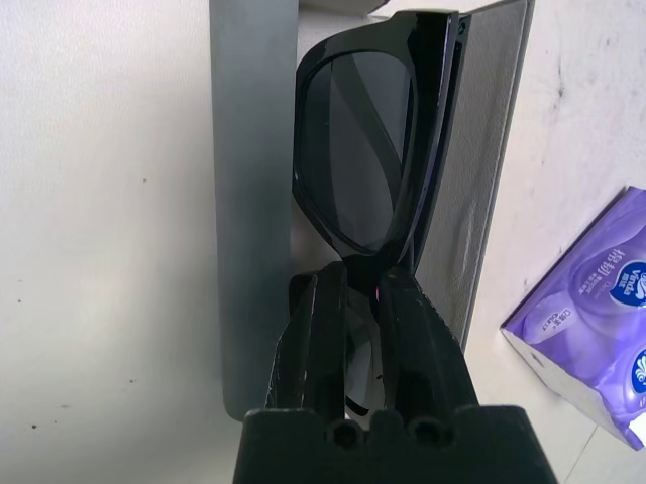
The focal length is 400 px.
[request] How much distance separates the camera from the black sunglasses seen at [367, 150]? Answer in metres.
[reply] It's 0.111m away.
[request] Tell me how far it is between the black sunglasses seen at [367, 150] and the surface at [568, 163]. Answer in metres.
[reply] Estimated: 0.162m.
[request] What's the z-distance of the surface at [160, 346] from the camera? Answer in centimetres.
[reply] Depth: 15.3cm.
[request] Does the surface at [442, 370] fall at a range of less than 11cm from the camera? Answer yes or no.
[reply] Yes.
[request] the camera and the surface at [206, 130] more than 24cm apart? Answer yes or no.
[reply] No.
